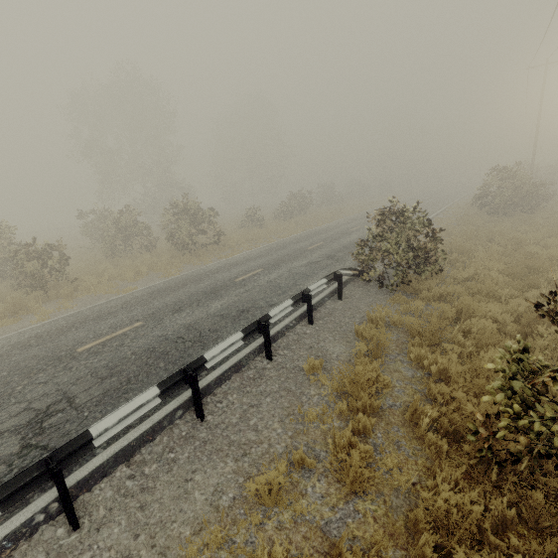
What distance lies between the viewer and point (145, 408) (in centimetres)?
469

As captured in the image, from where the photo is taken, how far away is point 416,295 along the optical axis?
31.6ft

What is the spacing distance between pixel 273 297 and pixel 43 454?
22.1 ft

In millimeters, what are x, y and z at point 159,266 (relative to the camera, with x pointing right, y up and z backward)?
(-6232, 665, -16257)

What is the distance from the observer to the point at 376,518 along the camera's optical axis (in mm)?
3676

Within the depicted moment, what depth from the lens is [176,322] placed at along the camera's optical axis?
8739 mm

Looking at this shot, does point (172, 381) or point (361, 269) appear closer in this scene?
point (172, 381)

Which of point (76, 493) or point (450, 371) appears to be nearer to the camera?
point (76, 493)

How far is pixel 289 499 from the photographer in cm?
391

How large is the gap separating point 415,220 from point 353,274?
2.83 meters

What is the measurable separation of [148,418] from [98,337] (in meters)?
4.01

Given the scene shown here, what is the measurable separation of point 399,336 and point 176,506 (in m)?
5.64

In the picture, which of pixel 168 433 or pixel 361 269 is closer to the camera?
pixel 168 433

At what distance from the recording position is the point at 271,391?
592 cm

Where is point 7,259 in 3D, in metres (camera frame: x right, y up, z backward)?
(-14.13, 1.02, -15.95)

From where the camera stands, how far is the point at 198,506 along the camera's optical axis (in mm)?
3891

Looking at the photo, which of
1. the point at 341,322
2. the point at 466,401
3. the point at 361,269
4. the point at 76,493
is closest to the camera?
the point at 76,493

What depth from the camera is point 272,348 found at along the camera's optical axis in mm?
7358

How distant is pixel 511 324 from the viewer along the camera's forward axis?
7.28m

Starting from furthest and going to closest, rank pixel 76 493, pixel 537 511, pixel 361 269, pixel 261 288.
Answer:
pixel 361 269
pixel 261 288
pixel 76 493
pixel 537 511
